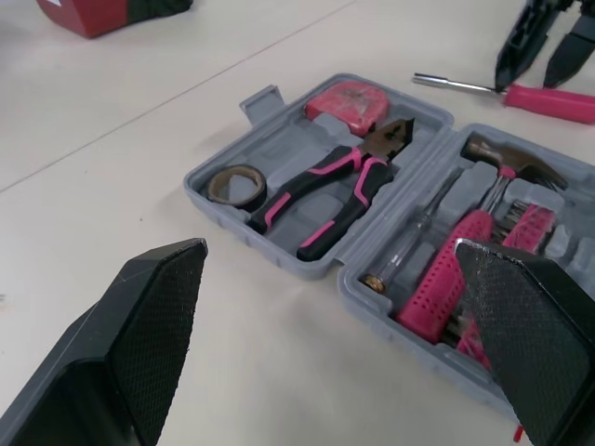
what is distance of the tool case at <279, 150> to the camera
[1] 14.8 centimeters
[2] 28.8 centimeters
[2]
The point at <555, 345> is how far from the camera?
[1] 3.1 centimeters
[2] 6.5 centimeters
[2]
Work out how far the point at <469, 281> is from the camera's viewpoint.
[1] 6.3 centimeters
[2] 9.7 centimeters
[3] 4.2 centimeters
[2]
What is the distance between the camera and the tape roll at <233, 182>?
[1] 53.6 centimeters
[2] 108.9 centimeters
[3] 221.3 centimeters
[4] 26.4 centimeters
[4]
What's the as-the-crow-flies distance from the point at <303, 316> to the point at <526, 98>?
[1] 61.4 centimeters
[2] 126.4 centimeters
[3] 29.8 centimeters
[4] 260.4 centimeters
[3]
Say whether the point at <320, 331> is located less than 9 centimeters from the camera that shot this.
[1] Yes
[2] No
[2]
